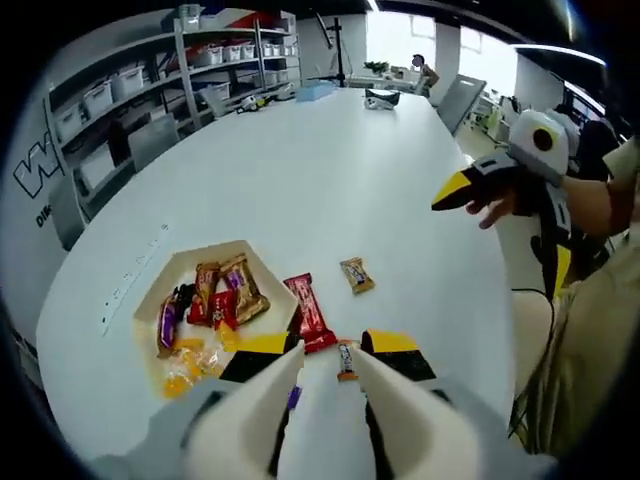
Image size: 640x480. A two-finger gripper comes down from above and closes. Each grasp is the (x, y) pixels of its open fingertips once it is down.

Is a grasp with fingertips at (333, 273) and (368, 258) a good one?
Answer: Yes

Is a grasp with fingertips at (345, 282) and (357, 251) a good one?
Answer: No

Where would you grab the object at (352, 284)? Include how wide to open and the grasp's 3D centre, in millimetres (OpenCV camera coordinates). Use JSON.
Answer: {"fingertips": [[330, 296], [382, 266]], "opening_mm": 74, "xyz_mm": [38, 46, 235]}

